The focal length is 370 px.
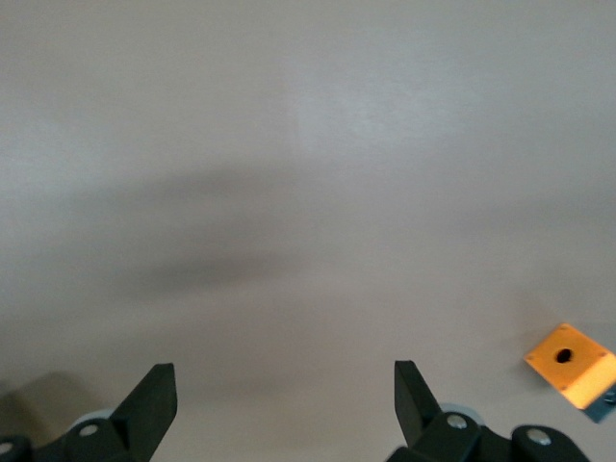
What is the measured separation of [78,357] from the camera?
1.546ft

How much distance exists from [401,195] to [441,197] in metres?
0.048

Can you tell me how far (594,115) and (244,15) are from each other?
1.346ft

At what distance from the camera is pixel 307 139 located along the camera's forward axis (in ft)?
1.383

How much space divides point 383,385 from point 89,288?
1.303ft

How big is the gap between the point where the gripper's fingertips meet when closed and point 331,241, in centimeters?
29.3

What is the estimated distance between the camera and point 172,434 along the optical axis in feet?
1.649

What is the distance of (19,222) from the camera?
429 millimetres

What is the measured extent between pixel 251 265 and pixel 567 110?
41.1cm

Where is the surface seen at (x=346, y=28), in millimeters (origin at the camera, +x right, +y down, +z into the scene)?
(38, -218, 396)

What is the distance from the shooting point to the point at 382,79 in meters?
0.410

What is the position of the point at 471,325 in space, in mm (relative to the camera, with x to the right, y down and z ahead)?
(210, 122, 485)

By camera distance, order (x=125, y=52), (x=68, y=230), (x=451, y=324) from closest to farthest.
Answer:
(x=125, y=52), (x=68, y=230), (x=451, y=324)

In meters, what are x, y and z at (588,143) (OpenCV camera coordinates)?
(0.328, -0.105, 0.435)

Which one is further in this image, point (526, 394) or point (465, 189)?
point (526, 394)

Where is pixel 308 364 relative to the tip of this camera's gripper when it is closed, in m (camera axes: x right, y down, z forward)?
(0.008, 0.113, 0.324)

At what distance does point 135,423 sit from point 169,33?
0.396 meters

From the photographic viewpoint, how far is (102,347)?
470 millimetres

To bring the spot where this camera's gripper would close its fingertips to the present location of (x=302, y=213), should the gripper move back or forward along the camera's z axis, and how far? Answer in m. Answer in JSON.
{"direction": "forward", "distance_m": 0.277}

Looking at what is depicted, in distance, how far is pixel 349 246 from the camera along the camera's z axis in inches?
17.83

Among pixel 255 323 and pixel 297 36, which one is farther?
pixel 255 323

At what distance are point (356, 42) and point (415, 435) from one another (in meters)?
0.390

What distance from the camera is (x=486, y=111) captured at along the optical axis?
422mm

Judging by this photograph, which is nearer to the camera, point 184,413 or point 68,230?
point 68,230

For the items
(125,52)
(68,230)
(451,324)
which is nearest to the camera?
(125,52)

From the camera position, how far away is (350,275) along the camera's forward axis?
1.515 ft

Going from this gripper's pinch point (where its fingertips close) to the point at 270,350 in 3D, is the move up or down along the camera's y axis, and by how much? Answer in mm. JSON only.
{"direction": "down", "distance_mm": 93}
